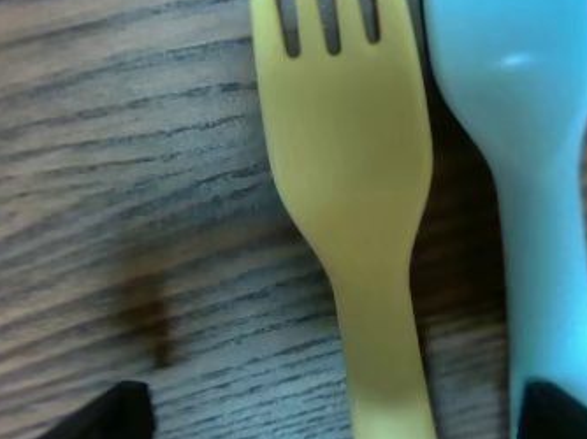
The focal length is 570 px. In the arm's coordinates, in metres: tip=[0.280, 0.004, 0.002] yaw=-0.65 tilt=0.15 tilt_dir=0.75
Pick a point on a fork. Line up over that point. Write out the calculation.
Fork: pixel (345, 122)
Going straight down, the gripper lands at: (324, 375)
Gap right in the image ≈ 0.003 m
Gap up in the image ≈ 0.049 m
Image right, in the arm's axes = (cos(yaw), sin(yaw)) = (cos(-0.65), sin(-0.65)) = (0.796, -0.605)
Image up, in the arm's axes = (-sin(yaw), cos(yaw)) = (0.605, 0.796)
Move = gap right · image right + gap up · image up = 0.003 · (0.796, -0.605) + 0.049 · (0.605, 0.796) = (0.032, 0.037) m
New position = tip + move = (0.280, 0.004) + (0.032, 0.037) = (0.312, 0.041) m
Length of the move = √(0.032² + 0.037²) = 0.049 m
Lined up to begin with (within 0.02 m)? 0.049 ≥ 0.02, so no
